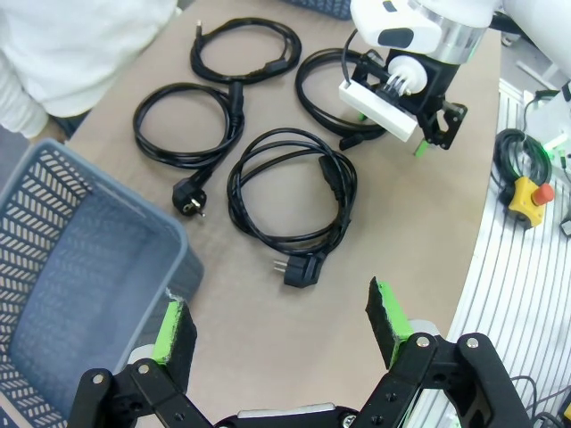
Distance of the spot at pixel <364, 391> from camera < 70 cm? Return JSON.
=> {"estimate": true}
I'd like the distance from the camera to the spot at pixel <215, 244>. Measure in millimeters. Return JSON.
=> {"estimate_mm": 375}
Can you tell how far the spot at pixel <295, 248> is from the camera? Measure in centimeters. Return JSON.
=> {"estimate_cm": 37.6}
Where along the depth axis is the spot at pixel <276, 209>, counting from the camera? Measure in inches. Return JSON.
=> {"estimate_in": 15.4}
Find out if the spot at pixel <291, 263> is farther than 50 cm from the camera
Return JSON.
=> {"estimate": false}
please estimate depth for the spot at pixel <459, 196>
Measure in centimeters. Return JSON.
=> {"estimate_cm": 41.0}
